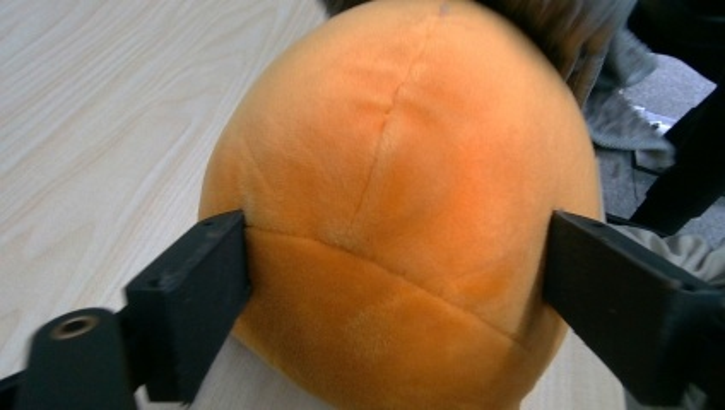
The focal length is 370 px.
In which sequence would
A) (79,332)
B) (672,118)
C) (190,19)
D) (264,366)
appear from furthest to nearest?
(672,118), (190,19), (264,366), (79,332)

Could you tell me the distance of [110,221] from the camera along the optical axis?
0.547 ft

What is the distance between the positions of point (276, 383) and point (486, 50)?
0.428 ft

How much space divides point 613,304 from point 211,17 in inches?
11.30

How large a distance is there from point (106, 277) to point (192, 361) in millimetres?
113

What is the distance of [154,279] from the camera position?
0.063 m

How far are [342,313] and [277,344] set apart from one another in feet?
0.072

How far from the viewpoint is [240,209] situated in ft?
0.313

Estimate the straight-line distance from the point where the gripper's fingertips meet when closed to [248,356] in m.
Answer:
0.078

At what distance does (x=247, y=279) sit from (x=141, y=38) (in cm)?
22.5

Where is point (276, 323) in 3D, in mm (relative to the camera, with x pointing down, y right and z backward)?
(30, -22, -93)

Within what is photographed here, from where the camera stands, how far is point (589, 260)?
79 millimetres

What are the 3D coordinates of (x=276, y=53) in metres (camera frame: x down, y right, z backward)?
(-0.100, -0.057, -0.244)

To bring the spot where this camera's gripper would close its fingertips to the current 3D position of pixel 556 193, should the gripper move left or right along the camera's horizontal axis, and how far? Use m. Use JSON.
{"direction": "right", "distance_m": 0.040}

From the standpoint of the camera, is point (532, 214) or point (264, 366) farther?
point (264, 366)

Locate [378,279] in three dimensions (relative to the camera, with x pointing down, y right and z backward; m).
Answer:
(0.016, 0.004, -0.082)

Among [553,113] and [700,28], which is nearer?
[553,113]

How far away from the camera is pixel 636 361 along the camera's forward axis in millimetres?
68

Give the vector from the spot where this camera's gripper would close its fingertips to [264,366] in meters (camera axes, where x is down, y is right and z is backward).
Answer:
(0.054, -0.047, -0.027)

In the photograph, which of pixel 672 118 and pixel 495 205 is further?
pixel 672 118

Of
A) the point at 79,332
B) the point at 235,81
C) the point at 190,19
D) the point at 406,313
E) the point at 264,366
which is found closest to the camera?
the point at 79,332

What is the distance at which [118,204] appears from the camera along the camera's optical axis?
172mm

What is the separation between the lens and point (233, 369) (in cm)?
13.8

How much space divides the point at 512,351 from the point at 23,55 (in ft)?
0.983

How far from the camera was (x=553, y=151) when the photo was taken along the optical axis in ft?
0.308

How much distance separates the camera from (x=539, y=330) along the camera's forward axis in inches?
3.57

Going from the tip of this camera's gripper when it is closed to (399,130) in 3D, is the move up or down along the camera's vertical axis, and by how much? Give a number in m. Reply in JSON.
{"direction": "up", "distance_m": 0.024}
